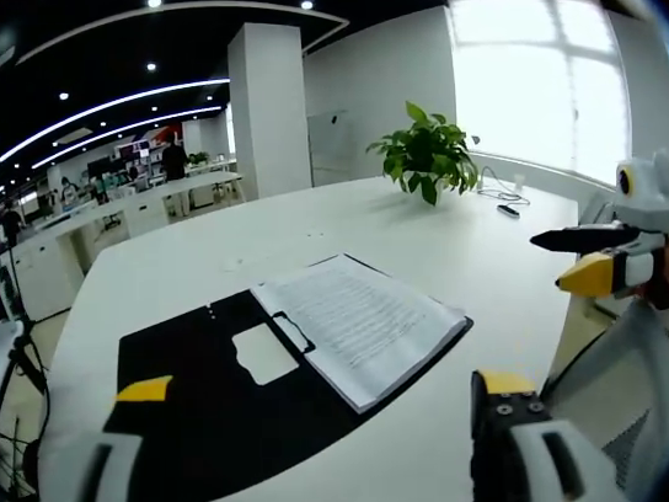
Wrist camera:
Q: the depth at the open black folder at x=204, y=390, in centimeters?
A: 25.0 cm
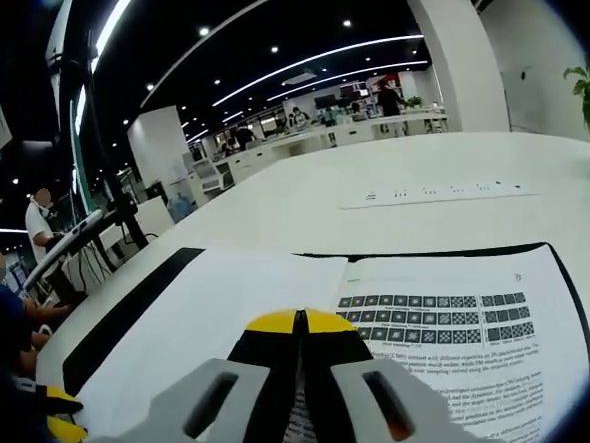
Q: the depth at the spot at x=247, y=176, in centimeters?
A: 259.9 cm
